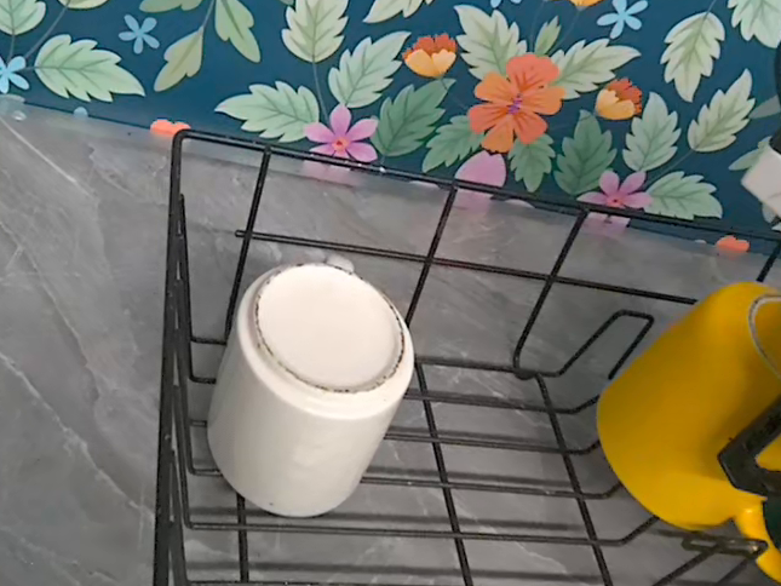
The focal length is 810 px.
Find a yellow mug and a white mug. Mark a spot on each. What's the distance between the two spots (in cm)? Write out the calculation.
Yellow mug: pixel (751, 339), depth ≈ 35.6 cm
White mug: pixel (322, 349), depth ≈ 35.2 cm
Difference across the image ≈ 18.9 cm
Depth difference = 35.6 - 35.2 = 0.4 cm
Straight-line distance = sqrt(difference across the image^2 + depth difference^2) = sqrt(18.9^2 + 0.4^2) = 18.9 cm
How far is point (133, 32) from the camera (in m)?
0.576
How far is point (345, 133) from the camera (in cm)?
63.7
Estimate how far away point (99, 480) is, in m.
0.393
